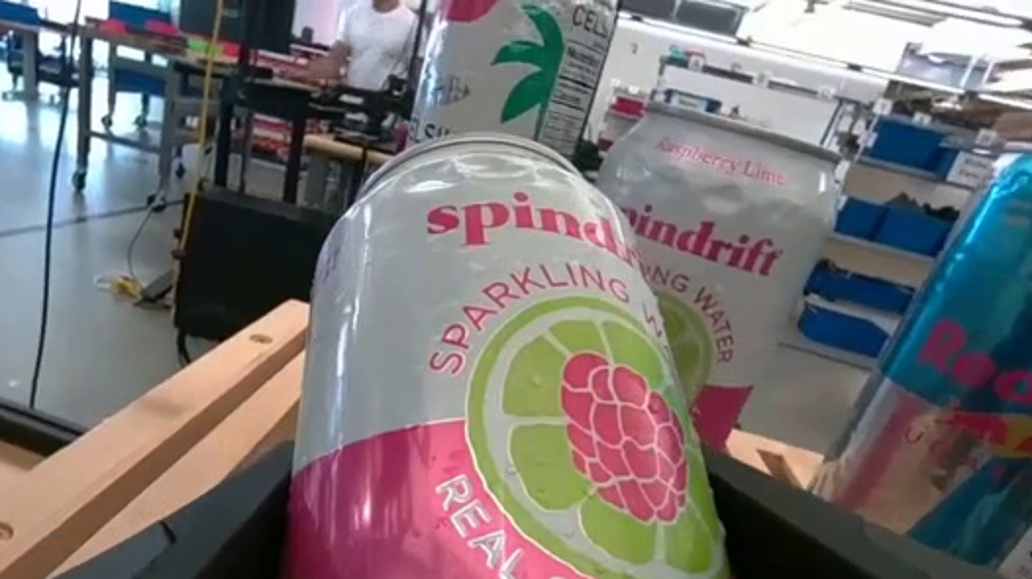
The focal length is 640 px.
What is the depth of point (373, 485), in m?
0.072
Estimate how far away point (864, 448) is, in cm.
20.6
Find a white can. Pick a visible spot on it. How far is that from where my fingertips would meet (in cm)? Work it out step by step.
Where the fingertips would meet: at (498, 462), depth ≈ 10.9 cm
White can: at (516, 50), depth ≈ 19.0 cm
Ahead = object depth − fingertip depth = 19.0 − 10.9 = 8.1 cm
Right of the fingertips ≈ 1.4 cm
Down from the fingertips ≈ -11.0 cm
Total distance = √(ahead² + right² + down²) = √(8.1² + 1.4² + (-11.0)²) = 13.7 cm
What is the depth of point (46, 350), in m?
1.967
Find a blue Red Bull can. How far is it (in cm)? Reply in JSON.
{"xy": [944, 464], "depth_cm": 19.2}
